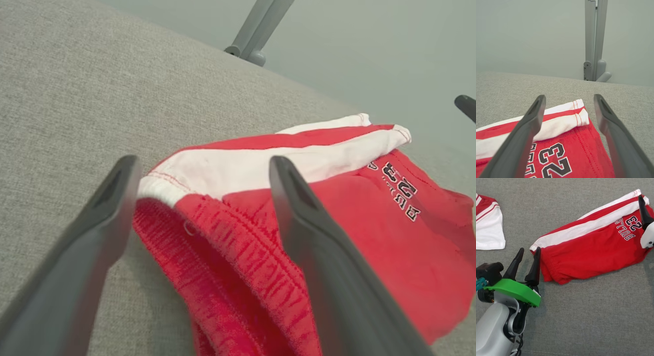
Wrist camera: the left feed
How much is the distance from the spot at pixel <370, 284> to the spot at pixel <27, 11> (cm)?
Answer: 25.6 cm
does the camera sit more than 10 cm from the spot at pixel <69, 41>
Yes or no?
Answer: yes
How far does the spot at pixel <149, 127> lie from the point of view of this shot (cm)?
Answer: 19.9 cm
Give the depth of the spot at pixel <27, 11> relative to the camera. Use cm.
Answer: 20.0 cm
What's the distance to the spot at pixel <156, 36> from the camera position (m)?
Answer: 0.266 m
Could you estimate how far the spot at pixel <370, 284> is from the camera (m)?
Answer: 0.072 m
